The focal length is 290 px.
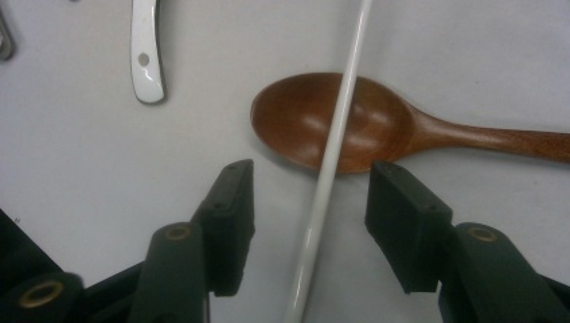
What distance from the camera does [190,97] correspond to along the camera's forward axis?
147mm

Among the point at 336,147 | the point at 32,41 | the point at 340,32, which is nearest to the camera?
the point at 336,147

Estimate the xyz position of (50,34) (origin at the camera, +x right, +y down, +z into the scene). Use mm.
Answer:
(-134, -73, 166)

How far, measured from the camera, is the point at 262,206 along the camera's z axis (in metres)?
0.14

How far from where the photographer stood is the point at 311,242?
0.13 m

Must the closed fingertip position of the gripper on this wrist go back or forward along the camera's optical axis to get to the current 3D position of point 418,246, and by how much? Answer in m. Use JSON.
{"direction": "back", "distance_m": 0.042}

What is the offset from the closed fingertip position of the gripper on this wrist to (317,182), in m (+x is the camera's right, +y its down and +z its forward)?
(0.005, 0.002, 0.014)

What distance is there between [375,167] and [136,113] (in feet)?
0.41

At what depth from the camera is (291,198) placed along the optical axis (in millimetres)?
134

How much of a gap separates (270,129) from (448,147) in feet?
0.23

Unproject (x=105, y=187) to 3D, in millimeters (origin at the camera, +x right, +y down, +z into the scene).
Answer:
(-92, 13, 150)

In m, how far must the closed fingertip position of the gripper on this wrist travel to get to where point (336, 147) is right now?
0.02

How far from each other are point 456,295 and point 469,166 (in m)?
0.08

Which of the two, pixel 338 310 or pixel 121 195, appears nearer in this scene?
pixel 338 310

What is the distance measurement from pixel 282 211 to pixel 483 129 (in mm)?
88

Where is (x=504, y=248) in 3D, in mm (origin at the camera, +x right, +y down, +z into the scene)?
(47, 18, 61)

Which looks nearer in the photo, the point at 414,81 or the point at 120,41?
the point at 414,81

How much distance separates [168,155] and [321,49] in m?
0.09

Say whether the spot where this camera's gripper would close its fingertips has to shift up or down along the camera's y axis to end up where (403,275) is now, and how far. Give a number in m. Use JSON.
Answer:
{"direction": "down", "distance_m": 0.023}

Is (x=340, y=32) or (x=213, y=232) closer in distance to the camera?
(x=213, y=232)

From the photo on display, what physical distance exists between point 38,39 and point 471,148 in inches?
9.20

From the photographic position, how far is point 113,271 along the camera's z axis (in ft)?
0.47

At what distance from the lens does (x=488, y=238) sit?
6.4 centimetres

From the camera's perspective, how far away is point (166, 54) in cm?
15.2

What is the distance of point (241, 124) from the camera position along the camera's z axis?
141mm

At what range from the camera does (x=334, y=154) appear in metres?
0.12

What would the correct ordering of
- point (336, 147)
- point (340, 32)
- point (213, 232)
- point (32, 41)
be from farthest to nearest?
point (32, 41) > point (340, 32) > point (336, 147) > point (213, 232)
